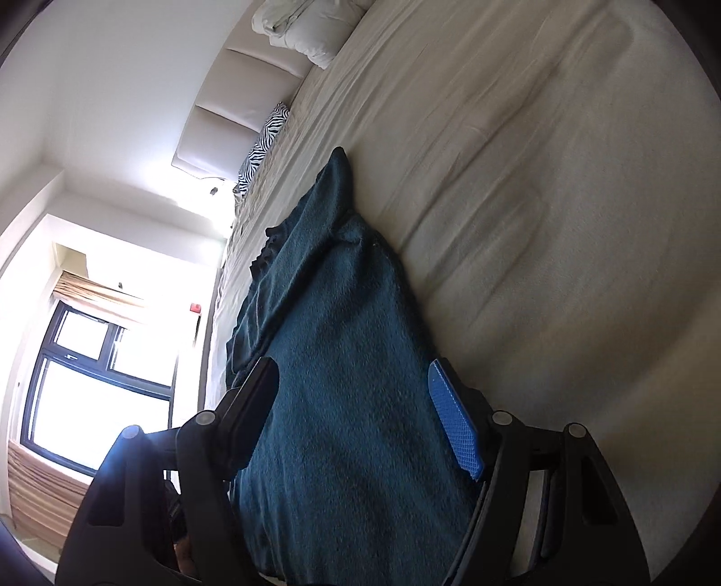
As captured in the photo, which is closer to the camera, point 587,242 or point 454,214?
point 587,242

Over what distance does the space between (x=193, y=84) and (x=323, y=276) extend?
1906 millimetres

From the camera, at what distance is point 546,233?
0.315ft

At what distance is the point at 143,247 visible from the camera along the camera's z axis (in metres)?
1.745

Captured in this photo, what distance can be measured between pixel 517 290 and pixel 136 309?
2957 mm

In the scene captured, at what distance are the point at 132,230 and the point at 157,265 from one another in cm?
38.8

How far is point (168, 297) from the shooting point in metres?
2.228

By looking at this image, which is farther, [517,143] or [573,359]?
[517,143]

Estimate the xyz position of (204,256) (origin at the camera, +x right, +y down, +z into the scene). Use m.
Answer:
(-1.241, -0.295, 2.096)

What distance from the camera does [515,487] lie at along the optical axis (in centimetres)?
4.5

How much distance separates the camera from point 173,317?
235.7cm

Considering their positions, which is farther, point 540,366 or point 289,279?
point 289,279

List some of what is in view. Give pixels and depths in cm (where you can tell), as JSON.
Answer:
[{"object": "garment", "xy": [342, 360], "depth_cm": 20.3}, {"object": "bright window", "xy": [90, 374]}]

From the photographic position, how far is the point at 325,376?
216 mm

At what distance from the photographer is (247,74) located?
1140 mm

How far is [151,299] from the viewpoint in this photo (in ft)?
7.196

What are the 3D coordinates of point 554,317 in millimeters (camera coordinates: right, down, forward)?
(77, 10, 86)

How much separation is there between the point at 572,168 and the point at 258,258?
44.0 centimetres
